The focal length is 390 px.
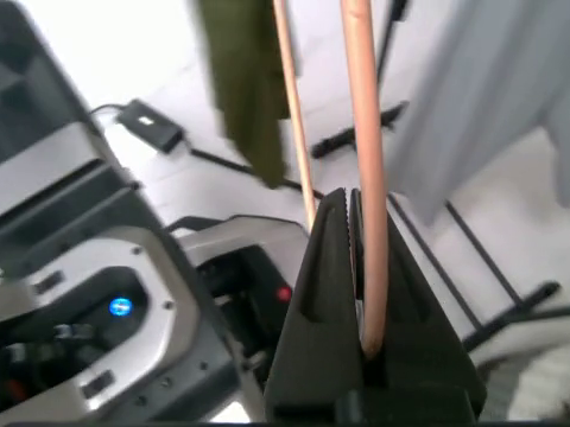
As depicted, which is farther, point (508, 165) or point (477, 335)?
point (508, 165)

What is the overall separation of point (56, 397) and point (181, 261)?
0.15m

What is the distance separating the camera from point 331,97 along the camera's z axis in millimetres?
1309

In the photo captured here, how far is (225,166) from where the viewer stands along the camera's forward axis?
1233mm

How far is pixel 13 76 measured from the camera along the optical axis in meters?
0.43

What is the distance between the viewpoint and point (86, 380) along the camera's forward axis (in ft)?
1.12

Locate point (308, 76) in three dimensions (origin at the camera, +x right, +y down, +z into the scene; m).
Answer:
(0.085, -0.484, 1.345)

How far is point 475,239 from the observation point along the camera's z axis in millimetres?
1101

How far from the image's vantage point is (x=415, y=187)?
770mm

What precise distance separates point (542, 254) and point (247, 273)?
0.87 m

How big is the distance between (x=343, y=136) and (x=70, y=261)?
0.98m

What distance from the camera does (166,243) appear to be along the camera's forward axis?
0.39 m

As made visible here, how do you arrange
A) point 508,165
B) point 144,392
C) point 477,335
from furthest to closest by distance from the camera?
point 508,165
point 477,335
point 144,392

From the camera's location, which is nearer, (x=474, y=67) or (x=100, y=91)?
(x=474, y=67)

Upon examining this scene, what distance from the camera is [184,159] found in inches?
49.30

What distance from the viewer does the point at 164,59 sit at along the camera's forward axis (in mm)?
1388

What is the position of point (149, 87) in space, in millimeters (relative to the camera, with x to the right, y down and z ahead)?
(-462, -436, 1355)

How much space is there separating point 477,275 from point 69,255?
3.422 feet

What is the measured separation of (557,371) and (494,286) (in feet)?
1.56

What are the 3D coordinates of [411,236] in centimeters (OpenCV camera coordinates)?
(38.1, 6.8, 112.1)

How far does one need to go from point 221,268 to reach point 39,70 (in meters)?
0.57

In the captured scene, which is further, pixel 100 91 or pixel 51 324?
pixel 100 91

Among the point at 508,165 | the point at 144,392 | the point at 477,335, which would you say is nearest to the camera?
the point at 144,392
